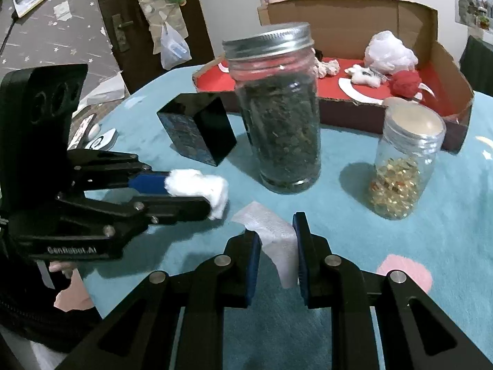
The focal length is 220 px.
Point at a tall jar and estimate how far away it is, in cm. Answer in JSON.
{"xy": [281, 110], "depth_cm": 12.7}
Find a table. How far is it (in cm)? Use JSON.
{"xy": [451, 221], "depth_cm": 12.5}
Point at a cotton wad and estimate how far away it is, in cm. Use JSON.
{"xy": [197, 186], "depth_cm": 14.2}
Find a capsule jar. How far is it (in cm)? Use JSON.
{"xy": [402, 165], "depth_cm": 11.2}
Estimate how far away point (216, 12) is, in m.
1.290
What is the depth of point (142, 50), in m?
1.020
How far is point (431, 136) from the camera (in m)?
0.093
